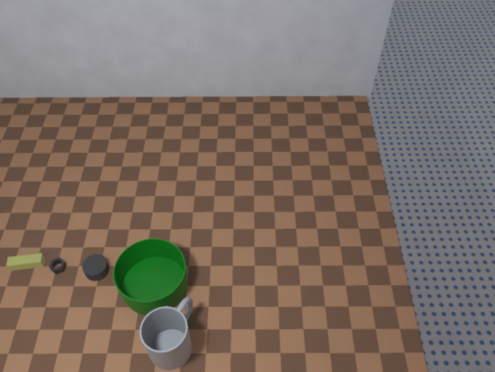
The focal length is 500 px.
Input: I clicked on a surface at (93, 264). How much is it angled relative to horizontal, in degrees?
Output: 0
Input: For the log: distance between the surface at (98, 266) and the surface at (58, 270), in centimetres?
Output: 8
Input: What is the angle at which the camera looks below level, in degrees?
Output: 51
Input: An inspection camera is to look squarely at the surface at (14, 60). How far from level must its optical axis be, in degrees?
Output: 0
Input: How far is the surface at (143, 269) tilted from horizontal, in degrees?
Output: 0
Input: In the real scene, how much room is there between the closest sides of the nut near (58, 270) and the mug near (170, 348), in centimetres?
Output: 22
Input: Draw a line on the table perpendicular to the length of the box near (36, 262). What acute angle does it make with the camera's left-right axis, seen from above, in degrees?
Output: 82
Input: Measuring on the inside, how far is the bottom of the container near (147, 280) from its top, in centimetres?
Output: 6
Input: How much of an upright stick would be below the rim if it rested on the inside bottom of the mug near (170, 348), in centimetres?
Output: 8
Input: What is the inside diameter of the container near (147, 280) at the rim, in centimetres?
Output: 12
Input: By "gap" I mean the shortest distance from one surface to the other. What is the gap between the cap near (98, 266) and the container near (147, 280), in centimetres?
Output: 3
